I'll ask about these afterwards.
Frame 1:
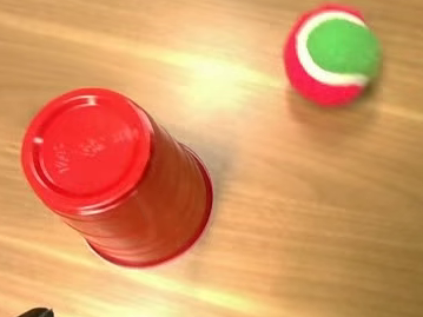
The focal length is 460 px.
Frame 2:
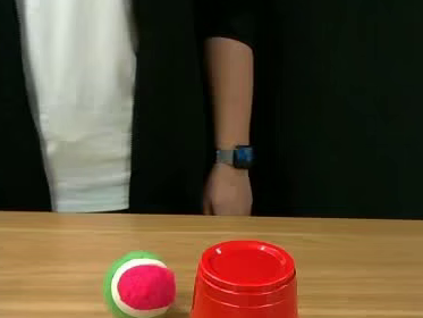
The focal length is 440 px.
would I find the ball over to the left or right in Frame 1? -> right
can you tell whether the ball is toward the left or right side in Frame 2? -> left
